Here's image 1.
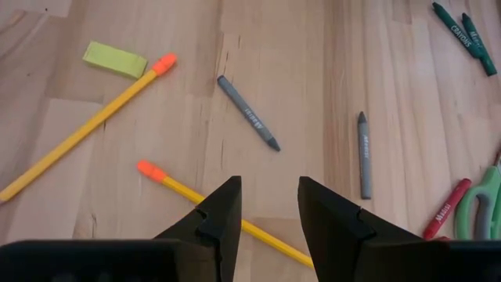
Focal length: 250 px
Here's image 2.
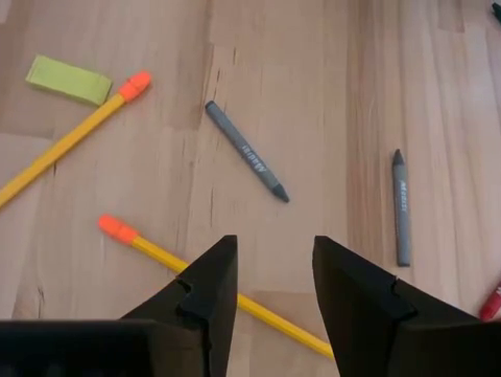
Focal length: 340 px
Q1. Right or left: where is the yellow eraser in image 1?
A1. left

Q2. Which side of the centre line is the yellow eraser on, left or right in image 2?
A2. left

